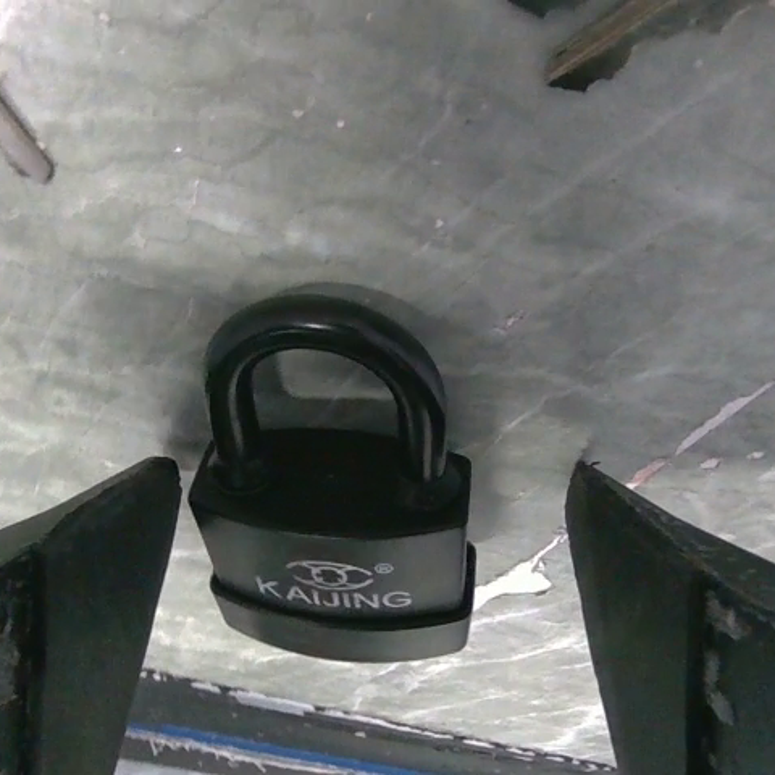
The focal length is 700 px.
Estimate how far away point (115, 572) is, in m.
0.115
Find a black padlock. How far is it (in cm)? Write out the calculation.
Pixel: (339, 517)
Opposite edges: (192, 483), (471, 468)
Size in pixels = √((471 - 192)² + (483 - 468)²) = 279 px
Physical size ≈ 5.4 cm
Distance = focal length × physical size / size in pixels = 700 × 5.4 / 279 = 13.5 cm
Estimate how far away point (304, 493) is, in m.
0.132
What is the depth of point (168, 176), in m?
0.100
